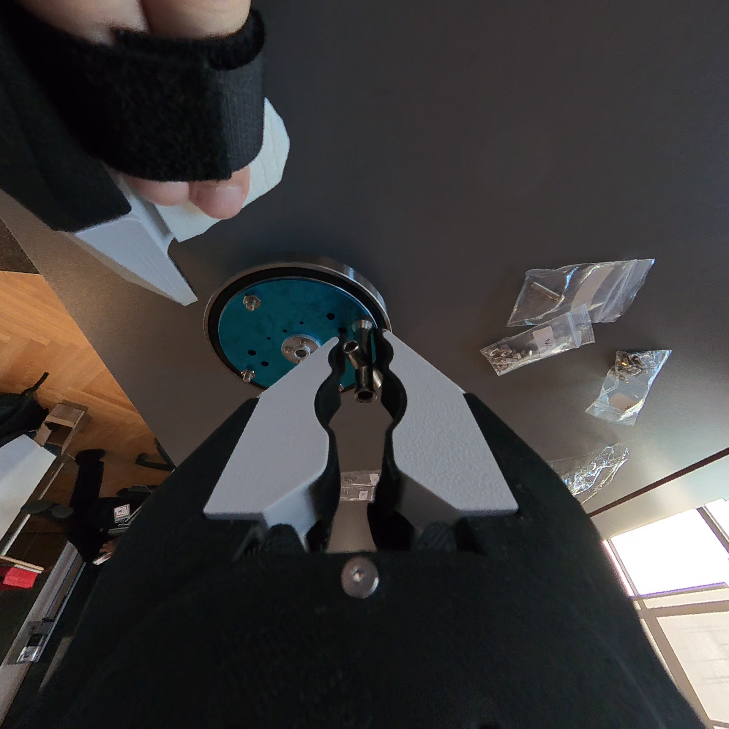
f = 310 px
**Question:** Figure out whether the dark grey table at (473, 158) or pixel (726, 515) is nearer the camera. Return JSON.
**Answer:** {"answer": "dark grey table at (473, 158)"}

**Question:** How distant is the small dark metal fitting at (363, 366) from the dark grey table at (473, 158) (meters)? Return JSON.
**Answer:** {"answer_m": 0.09}

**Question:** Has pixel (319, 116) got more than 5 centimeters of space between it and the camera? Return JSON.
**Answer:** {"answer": true}

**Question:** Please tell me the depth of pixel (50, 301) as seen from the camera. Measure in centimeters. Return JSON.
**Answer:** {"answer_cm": 150}

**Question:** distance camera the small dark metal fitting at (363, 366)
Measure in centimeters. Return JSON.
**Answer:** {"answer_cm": 13}

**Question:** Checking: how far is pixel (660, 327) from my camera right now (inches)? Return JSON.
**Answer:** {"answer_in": 8}

